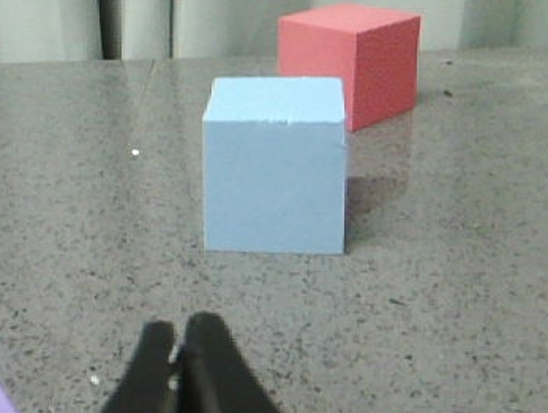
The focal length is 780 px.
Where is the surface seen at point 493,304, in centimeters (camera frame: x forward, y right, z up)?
(30.7, 8.1, -3.6)

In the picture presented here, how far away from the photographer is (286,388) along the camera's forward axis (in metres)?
0.261

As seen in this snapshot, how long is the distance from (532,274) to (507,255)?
0.016 metres

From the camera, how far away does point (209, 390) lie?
0.091 metres

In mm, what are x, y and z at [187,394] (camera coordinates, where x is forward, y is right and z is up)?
(97, -11, -23)

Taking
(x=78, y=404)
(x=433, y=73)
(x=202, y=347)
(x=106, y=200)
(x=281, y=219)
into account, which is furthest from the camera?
(x=433, y=73)

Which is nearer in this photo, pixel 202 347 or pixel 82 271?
pixel 202 347

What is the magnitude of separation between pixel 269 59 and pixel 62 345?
0.380 meters

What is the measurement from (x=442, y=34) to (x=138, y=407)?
0.584 m

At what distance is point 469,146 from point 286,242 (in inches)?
6.19

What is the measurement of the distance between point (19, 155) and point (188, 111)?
117 millimetres

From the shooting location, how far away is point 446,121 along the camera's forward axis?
0.484 metres

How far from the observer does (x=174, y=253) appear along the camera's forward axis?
0.338 metres

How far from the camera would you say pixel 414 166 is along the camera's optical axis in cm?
42.3

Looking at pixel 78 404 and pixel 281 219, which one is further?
pixel 281 219

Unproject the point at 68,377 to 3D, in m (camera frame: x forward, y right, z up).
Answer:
(0.263, -0.070, -0.058)

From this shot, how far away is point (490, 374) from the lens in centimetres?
27.0

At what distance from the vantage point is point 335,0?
0.630 metres

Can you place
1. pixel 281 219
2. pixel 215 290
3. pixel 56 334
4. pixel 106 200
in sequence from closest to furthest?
pixel 56 334 < pixel 215 290 < pixel 281 219 < pixel 106 200

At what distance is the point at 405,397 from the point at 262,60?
1.289 ft

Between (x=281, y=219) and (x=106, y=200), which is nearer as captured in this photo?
(x=281, y=219)

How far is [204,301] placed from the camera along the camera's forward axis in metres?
0.305

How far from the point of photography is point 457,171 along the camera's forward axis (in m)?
0.416
